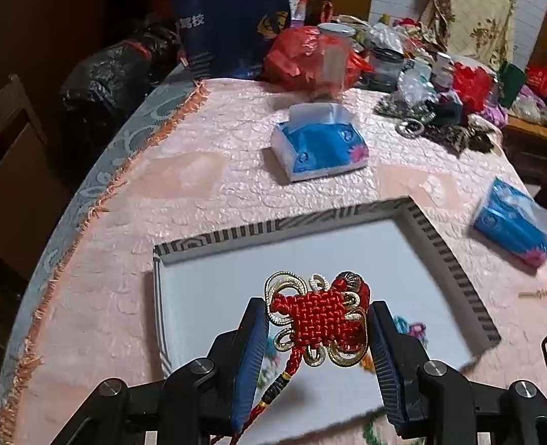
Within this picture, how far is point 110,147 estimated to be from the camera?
0.541 m

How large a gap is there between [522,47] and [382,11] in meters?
1.566

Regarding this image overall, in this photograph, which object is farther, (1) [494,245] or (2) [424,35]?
(2) [424,35]

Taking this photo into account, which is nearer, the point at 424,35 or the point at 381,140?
the point at 381,140

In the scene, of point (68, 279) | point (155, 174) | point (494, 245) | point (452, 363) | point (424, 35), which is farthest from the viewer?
point (424, 35)

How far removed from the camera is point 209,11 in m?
0.618

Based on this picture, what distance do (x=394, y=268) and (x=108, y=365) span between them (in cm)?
34.9

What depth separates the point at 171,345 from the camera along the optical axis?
28.9cm

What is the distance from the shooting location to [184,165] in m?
0.485

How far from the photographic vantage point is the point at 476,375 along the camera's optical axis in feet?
0.845

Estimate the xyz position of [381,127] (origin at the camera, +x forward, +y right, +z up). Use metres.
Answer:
(0.579, 0.212, 0.193)

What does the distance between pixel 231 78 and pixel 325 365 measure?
2.228 feet

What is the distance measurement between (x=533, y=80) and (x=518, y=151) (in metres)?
1.577

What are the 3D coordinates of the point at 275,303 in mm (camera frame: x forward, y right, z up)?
(124, 0, -33)

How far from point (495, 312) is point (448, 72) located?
0.677 metres

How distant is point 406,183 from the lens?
18.25 inches

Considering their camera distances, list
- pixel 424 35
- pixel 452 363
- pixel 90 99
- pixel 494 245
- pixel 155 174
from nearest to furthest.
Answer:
pixel 452 363
pixel 494 245
pixel 155 174
pixel 90 99
pixel 424 35

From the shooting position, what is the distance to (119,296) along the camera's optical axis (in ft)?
1.090

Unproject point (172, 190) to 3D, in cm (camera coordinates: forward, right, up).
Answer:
(44.8, -15.2, 4.8)

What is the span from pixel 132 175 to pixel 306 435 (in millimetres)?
442

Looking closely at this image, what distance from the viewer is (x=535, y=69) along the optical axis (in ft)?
6.962

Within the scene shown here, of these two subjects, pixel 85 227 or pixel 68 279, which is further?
pixel 85 227

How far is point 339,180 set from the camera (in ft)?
1.526
